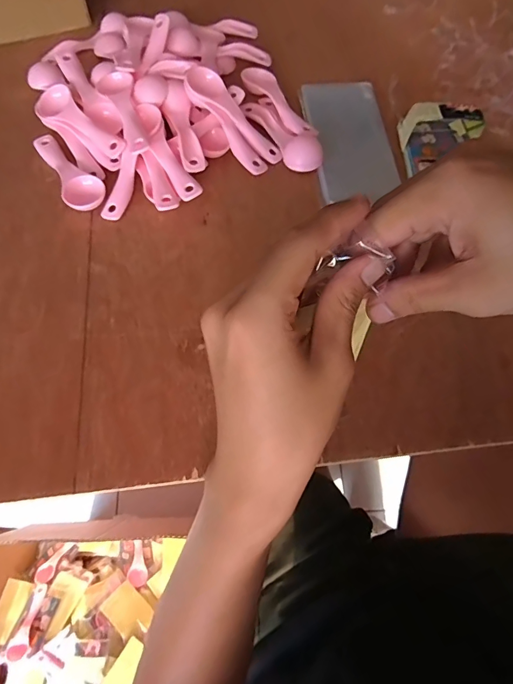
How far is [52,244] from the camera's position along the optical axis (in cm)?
36.1

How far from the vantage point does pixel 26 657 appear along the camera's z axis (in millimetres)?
697

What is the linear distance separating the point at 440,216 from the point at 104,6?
61.6 cm

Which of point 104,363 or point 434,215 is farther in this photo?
point 104,363

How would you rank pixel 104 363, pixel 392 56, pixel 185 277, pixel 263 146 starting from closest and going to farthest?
1. pixel 104 363
2. pixel 185 277
3. pixel 263 146
4. pixel 392 56

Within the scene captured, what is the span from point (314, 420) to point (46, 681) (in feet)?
2.747

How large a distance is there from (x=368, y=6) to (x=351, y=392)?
1.625 ft

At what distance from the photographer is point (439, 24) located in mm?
501

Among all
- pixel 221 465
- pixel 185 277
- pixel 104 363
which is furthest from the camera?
pixel 185 277

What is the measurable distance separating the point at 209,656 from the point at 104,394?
173mm

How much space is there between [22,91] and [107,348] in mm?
324

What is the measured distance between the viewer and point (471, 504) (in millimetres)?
406

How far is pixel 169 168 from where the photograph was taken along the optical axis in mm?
365

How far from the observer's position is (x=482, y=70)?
1.510 feet

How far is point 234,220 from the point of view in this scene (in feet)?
1.225

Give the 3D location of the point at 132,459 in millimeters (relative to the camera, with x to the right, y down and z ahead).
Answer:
(-82, 78, 278)

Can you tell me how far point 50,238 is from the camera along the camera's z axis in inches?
14.34

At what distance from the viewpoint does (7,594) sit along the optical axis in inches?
29.53

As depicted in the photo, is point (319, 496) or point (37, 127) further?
point (319, 496)

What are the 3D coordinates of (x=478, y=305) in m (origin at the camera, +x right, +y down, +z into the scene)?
(0.099, -0.017, 0.187)

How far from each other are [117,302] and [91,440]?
0.110 meters

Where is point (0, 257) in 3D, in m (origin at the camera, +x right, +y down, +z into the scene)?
(-0.219, -0.072, 0.357)
